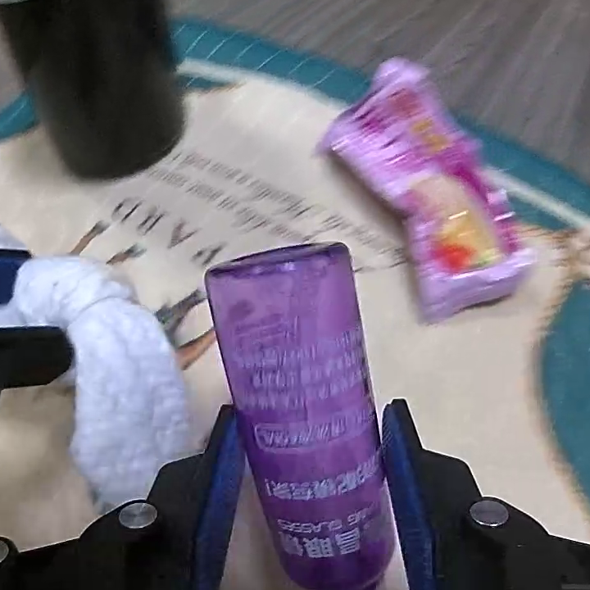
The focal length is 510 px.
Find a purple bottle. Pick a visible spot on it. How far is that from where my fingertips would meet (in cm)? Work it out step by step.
Where the fingertips would meet: at (321, 434), depth: about 12.9 cm
Purple bottle: at (285, 314), depth: about 10.2 cm
Ahead = object depth - fingertip depth = 10.2 - 12.9 = -2.7 cm
Right of the fingertips: about -0.8 cm
Down from the fingertips: about -3.3 cm
Distance = sqrt(ahead^2 + right^2 + down^2) = sqrt((-2.7)^2 + (-0.8)^2 + (-3.3)^2) = 4.3 cm
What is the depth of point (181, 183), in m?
0.243
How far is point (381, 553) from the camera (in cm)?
11.7
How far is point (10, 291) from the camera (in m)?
0.127
